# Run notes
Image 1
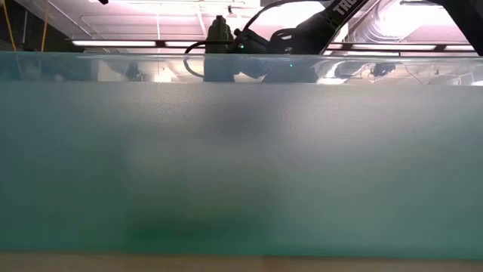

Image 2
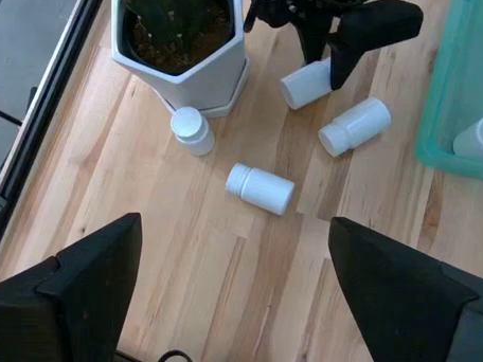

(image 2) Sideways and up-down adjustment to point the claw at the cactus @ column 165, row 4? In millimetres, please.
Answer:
left 47 millimeters, up 91 millimeters
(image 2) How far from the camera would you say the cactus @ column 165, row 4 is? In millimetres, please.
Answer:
281 millimeters
